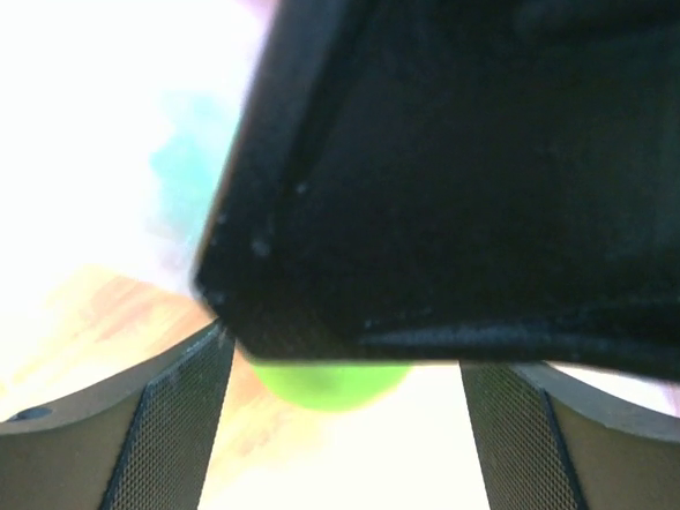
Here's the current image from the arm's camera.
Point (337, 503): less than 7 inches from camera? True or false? false
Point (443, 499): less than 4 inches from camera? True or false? false
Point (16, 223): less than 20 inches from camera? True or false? true
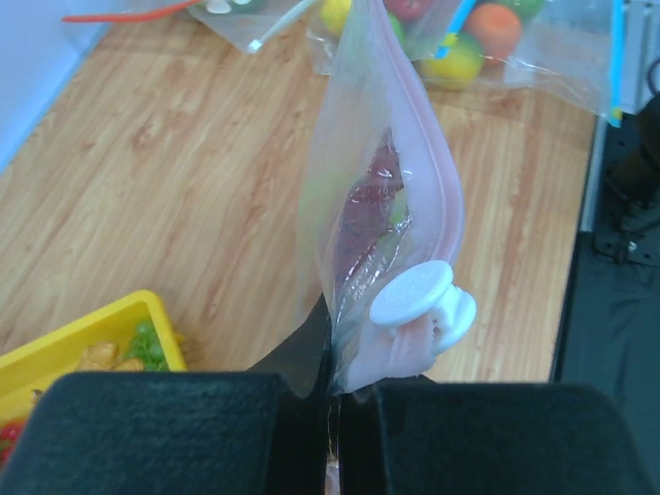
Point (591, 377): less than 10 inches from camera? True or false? false
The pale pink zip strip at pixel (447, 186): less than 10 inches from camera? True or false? true
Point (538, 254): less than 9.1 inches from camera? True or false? false
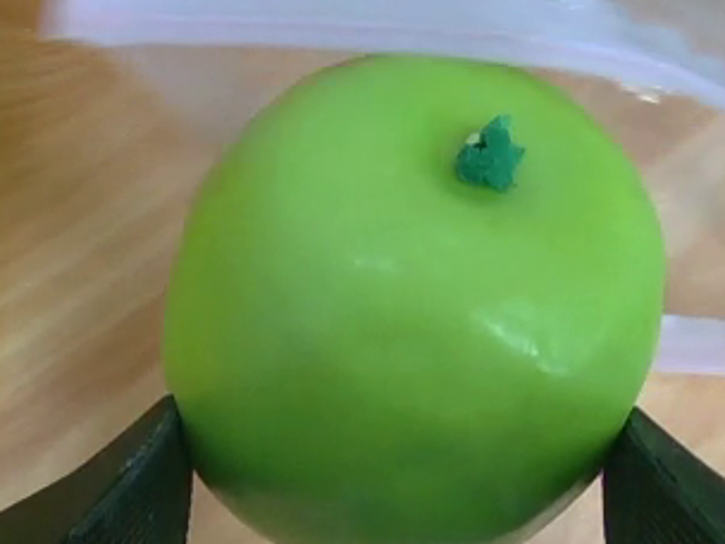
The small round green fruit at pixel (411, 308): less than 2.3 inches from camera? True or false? false
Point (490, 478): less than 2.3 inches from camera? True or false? false
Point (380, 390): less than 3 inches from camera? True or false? false
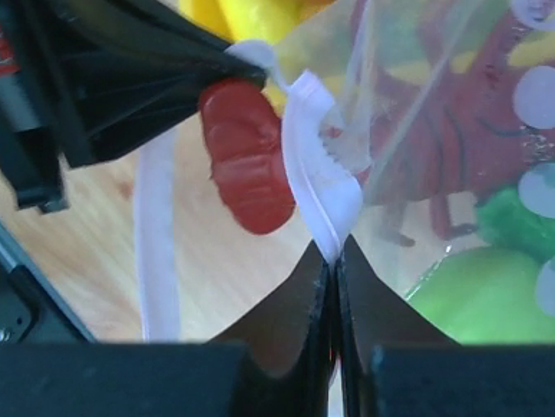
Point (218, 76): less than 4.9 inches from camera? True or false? false
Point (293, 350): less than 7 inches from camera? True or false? true
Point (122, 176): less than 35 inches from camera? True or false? true
